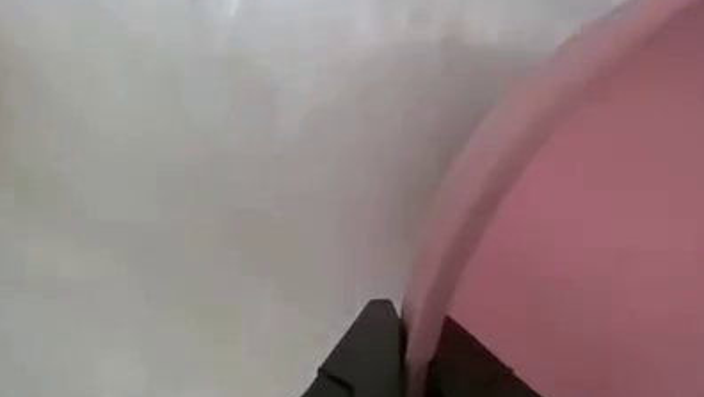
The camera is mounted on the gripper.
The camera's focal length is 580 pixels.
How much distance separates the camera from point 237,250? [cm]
15.7 cm
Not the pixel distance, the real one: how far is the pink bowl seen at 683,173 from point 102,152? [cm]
13.4 cm
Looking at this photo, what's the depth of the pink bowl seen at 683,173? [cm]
11.9 cm
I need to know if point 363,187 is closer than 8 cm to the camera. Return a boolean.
False
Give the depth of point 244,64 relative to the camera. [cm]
15.1 cm
